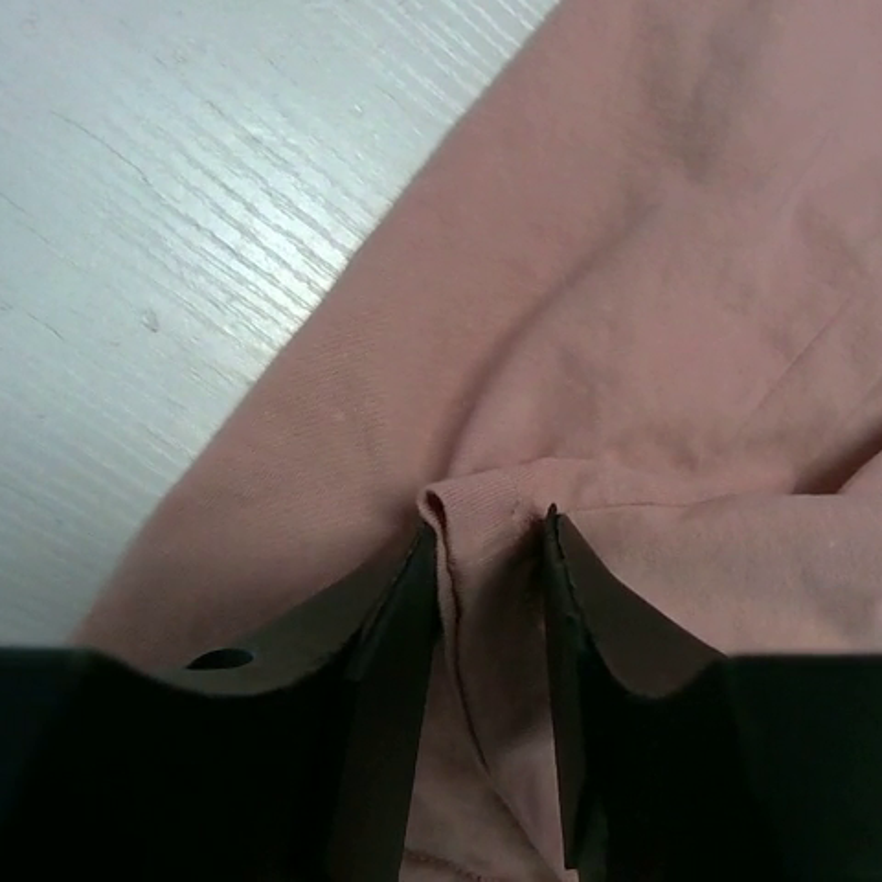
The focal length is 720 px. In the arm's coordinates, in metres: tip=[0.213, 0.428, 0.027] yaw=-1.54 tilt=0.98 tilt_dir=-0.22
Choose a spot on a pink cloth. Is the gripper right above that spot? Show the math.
Pink cloth: at (724, 293)
Spot straight below the gripper: (491, 532)
Error right in the image ≈ 0.057 m
Error up in the image ≈ 0.056 m
Image right, in the arm's axes = (cos(yaw), sin(yaw)) = (cos(-1.54), sin(-1.54)) = (0.031, -1.000)
Image up, in the arm's axes = (-sin(yaw), cos(yaw)) = (1.000, 0.031)
Move = error right × image right + error up × image up = 0.057 × (0.031, -1.000) + 0.056 × (1.000, 0.031) = (0.058, -0.055) m
Goal = tip + move = (0.213, 0.428) + (0.058, -0.055) = (0.271, 0.373) m
Distance to move = √(0.058² + (-0.055)²) = 0.080 m
Lined up (within 0.02 m)? 0.080 ≥ 0.02, so no
